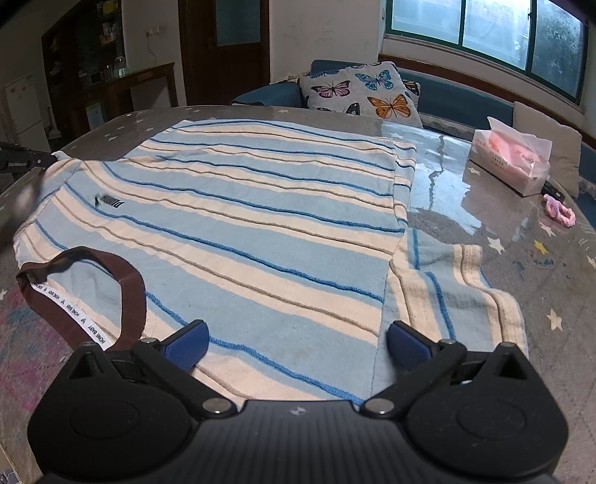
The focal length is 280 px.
Checking: how far is the point at x=231, y=51 from my camera right now? Answer: Approx. 1868 millimeters
how much further is the point at x=383, y=155 than the point at x=508, y=347 from the cam Answer: Approx. 256 millimeters
I'd like to know which is nearer the camera: the point at x=260, y=255 or the point at x=329, y=44. Answer: The point at x=260, y=255
The point at x=111, y=81 is how far from the camera? Answer: Approx. 1391 millimeters
What is the depth value of the point at x=370, y=379? Answer: Approx. 127 millimeters
I want to know how far the point at x=329, y=44 is from the point at x=370, y=379. Answer: Approx. 2073 millimeters
